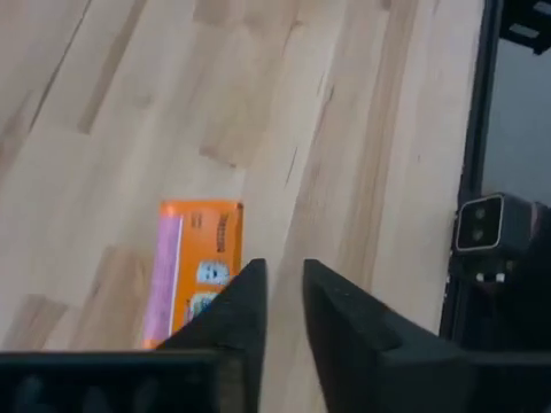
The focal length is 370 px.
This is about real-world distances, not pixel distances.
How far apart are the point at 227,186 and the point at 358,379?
0.250m

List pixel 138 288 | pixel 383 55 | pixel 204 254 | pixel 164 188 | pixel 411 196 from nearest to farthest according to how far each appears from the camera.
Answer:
pixel 204 254
pixel 138 288
pixel 164 188
pixel 411 196
pixel 383 55

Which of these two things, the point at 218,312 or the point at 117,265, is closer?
the point at 218,312

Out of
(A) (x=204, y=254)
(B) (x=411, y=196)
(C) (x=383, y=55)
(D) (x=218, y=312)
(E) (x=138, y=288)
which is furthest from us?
(C) (x=383, y=55)

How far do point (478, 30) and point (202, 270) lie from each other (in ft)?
1.293

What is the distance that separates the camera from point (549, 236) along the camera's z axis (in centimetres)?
30.0

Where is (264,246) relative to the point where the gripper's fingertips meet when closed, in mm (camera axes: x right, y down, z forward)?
(-12, 12, 190)

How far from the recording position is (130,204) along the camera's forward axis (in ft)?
0.937

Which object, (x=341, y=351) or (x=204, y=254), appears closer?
(x=341, y=351)

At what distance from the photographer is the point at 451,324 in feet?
1.036

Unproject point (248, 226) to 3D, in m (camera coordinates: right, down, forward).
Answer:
(-0.022, 0.016, 0.301)

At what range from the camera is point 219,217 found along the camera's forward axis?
167 millimetres

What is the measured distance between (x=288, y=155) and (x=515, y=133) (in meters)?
0.301

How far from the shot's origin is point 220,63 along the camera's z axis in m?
0.328

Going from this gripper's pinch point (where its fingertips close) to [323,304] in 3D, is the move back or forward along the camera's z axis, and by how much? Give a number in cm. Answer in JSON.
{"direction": "back", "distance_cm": 2.7}

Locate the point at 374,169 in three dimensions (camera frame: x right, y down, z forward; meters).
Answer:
(0.087, -0.033, 0.335)

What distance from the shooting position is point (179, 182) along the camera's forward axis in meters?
0.297

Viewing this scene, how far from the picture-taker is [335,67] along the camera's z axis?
0.351 metres

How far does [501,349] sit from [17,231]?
388 mm

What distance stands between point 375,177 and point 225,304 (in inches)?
11.04

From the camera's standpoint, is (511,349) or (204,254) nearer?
(204,254)

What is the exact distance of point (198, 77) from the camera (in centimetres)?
32.1

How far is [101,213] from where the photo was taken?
280 millimetres

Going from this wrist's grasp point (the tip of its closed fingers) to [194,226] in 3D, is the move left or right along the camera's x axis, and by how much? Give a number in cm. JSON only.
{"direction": "left", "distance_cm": 3.9}

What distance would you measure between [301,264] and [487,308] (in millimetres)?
156

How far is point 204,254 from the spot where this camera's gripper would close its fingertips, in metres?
0.063

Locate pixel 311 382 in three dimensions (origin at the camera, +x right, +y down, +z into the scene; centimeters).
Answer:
(2.7, 13.5, 28.5)
